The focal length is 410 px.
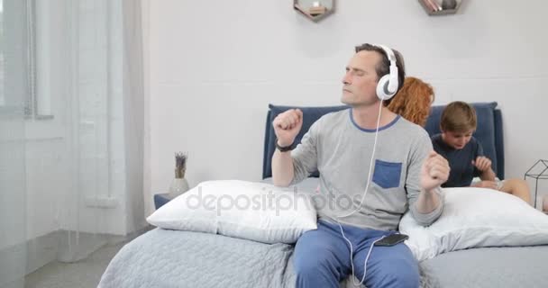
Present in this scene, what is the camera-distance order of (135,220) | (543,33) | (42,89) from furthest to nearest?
(135,220), (543,33), (42,89)

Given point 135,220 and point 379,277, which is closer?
point 379,277

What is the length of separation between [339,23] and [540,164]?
1455 mm

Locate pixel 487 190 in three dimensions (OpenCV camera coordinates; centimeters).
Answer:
(79, 17, 153)

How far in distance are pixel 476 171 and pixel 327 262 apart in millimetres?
1230

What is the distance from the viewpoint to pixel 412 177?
4.45 feet

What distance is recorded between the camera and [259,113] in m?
2.74

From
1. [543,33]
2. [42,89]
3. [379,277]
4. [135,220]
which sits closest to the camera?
[379,277]

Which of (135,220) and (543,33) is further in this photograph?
(135,220)

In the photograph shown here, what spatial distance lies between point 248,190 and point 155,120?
1.61 meters

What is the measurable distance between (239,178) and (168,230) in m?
1.36

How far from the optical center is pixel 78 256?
2266 millimetres

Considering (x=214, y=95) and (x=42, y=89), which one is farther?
(x=214, y=95)

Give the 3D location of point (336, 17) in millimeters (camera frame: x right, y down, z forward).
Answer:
(394, -796, 2582)

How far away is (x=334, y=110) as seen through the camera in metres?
2.43

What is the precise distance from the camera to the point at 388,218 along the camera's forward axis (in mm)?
1386

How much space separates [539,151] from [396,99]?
126cm

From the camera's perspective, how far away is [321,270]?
1103 millimetres

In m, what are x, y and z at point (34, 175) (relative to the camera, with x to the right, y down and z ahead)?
(-1.15, 0.15, 1.97)

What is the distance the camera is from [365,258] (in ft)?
3.94

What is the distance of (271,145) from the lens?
251cm

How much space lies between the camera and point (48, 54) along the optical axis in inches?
78.8

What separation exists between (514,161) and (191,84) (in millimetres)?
2098
